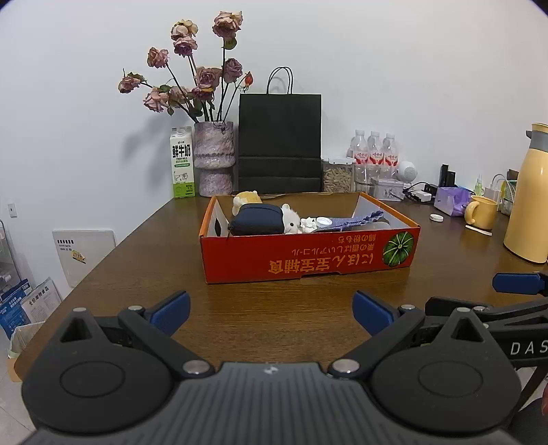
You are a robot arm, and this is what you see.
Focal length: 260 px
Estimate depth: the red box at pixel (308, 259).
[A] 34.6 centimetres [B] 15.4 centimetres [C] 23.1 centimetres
[A]
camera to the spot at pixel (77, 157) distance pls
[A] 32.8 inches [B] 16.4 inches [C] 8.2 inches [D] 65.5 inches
[A]
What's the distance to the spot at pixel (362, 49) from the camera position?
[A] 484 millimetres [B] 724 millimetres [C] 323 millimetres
[B]
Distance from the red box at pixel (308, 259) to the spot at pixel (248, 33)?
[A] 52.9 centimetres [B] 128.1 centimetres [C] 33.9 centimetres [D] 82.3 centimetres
[D]
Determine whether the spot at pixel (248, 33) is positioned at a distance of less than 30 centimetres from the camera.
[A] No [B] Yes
[A]
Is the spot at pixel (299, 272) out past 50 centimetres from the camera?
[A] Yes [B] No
[B]
